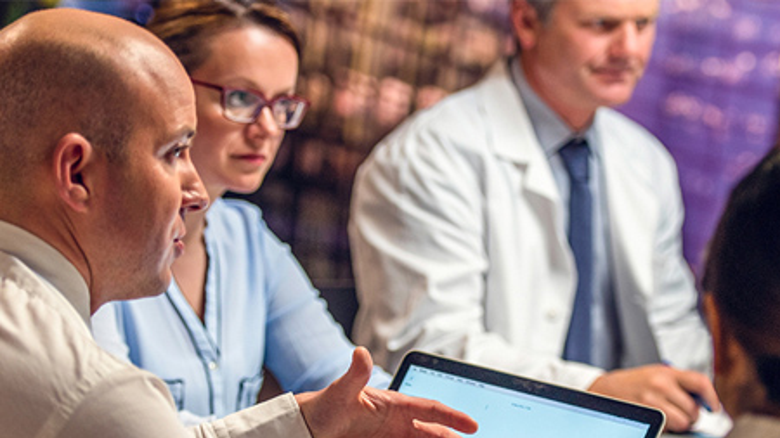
What's the white lab coat's width?

Approximately 0.52 meters.

Checking: how far is the blue dress shirt at (600, 219) from my camera right now?

Depth: 2.30 meters.

How long do you think the eyeglasses is?

Approximately 0.14 meters.

Along the viewing direction, how far away is the light blue blouse?

Maybe 1.79 meters.

